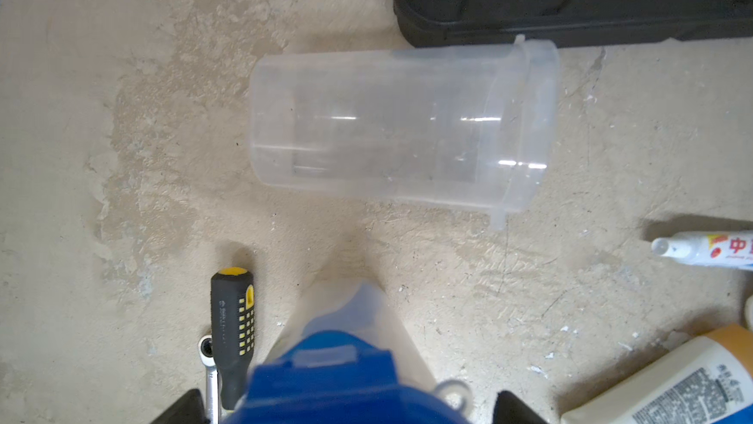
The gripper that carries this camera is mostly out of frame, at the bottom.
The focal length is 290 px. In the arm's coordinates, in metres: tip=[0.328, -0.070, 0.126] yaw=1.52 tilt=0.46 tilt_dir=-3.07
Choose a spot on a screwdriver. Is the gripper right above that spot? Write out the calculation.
Screwdriver: at (232, 329)
Where the gripper would land: (358, 318)
Error right in the image ≈ -0.082 m
Error up in the image ≈ -0.002 m
Image right, in the arm's axes = (cos(yaw), sin(yaw)) = (cos(1.52), sin(1.52)) = (0.051, 0.999)
Image up, in the arm's axes = (-sin(yaw), cos(yaw)) = (-0.999, 0.051)
Move = error right × image right + error up × image up = -0.082 × (0.051, 0.999) + (-0.002) × (-0.999, 0.051) = (-0.002, -0.082) m
New position = tip + move = (0.328, -0.070) + (-0.002, -0.082) = (0.326, -0.152) m
Length of the move = √((-0.002)² + (-0.082)²) = 0.082 m
Lined up (within 0.02 m)? 0.082 ≥ 0.02, so no
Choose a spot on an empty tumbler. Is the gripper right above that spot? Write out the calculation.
Empty tumbler: at (403, 127)
Where the gripper would land: (358, 318)
Error right in the image ≈ 0.023 m
Error up in the image ≈ 0.099 m
Image right, in the arm's axes = (cos(yaw), sin(yaw)) = (cos(1.52), sin(1.52)) = (0.051, 0.999)
Image up, in the arm's axes = (-sin(yaw), cos(yaw)) = (-0.999, 0.051)
Move = error right × image right + error up × image up = 0.023 × (0.051, 0.999) + 0.099 × (-0.999, 0.051) = (-0.098, 0.028) m
New position = tip + move = (0.328, -0.070) + (-0.098, 0.028) = (0.230, -0.042) m
Length of the move = √((-0.098)² + 0.028²) = 0.102 m
Lined up (within 0.02 m)? 0.102 ≥ 0.02, so no
